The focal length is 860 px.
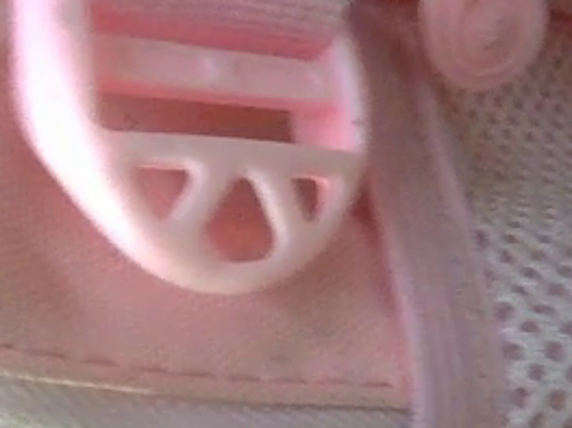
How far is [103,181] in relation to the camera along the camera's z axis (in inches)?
2.91

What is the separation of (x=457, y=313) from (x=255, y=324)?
2.1 cm

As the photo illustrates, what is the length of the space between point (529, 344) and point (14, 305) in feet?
0.165

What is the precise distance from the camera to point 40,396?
7.3 cm

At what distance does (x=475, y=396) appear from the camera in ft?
0.280

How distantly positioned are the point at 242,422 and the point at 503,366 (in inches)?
1.06

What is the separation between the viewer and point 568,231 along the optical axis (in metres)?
0.095

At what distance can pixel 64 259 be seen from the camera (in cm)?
7.9

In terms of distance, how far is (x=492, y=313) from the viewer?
8.9 cm

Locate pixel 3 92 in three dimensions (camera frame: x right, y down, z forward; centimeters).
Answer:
(-2.7, -1.2, 8.2)

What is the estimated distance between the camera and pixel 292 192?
0.264ft

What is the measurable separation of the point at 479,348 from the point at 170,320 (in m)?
0.031

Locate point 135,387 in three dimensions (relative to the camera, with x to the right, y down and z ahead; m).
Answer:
(-0.014, 0.016, 0.076)

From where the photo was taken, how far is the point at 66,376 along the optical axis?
7.4 cm

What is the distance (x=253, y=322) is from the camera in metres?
0.082

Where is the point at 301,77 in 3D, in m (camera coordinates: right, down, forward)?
(0.001, -0.013, 0.085)
